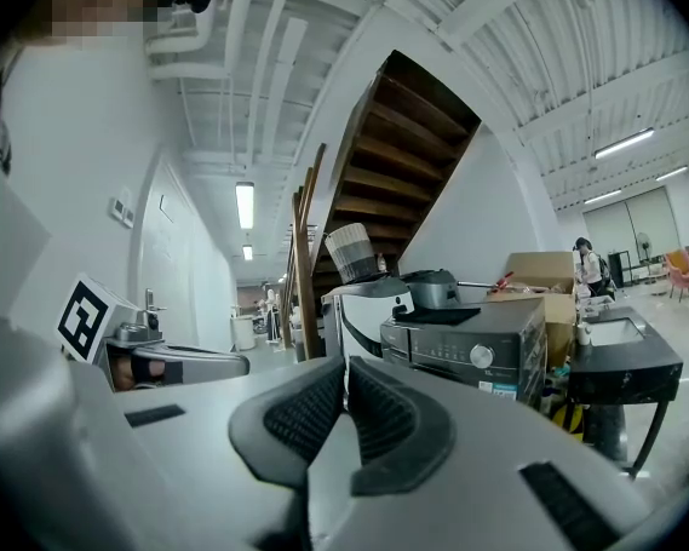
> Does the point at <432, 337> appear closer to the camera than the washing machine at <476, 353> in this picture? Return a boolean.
false
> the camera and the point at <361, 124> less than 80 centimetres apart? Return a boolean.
false
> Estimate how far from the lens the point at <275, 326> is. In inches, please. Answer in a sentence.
From the lens, the point at <275, 326> is about 157.5 inches away.
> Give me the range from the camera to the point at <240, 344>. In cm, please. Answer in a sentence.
The point at <240, 344> appears at a camera distance of 372.3 centimetres.
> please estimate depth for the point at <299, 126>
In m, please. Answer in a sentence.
The depth of the point at <299, 126> is 1.387 metres.
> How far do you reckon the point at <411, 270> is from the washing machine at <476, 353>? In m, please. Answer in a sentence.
Going straight from the point at <411, 270> to the washing machine at <476, 353> covers 1.994 metres.
